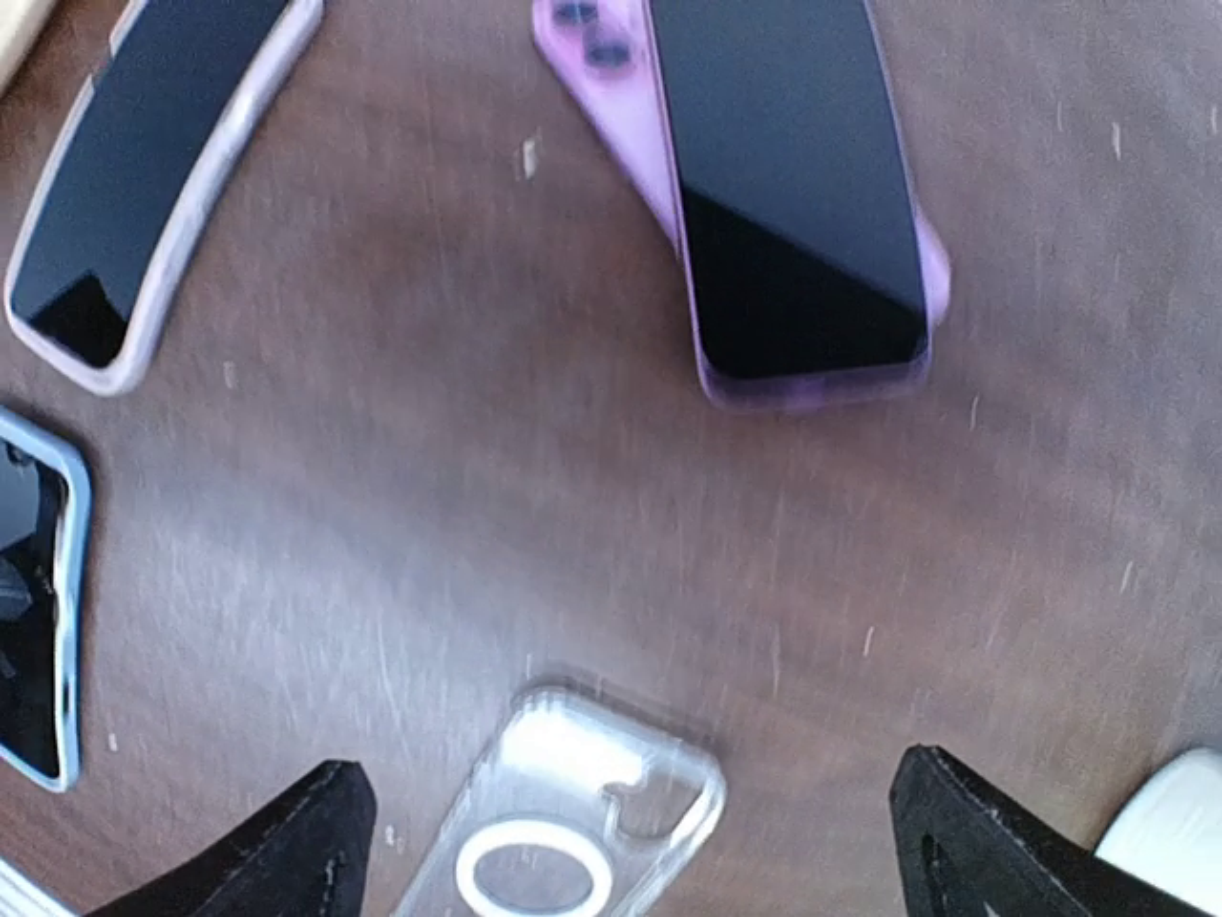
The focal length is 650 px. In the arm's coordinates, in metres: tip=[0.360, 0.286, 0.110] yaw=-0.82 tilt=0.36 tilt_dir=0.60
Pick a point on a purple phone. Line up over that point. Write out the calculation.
Purple phone: at (816, 266)
Spot straight below the gripper: (611, 616)
Offset right in the picture ≈ 0.061 m
Offset up in the picture ≈ 0.102 m
Picture right, in the arm's axes = (cos(yaw), sin(yaw)) = (cos(-0.82), sin(-0.82)) = (0.682, -0.731)
Picture up, in the arm's axes = (-sin(yaw), cos(yaw)) = (0.731, 0.682)
Move = offset right × picture right + offset up × picture up = 0.061 × (0.682, -0.731) + 0.102 × (0.731, 0.682) = (0.116, 0.025) m
Target = tip + move = (0.360, 0.286) + (0.116, 0.025) = (0.476, 0.311) m
Length of the move = √(0.116² + 0.025²) = 0.119 m
Lined up already (within 0.02 m)? 0.119 ≥ 0.02, so no
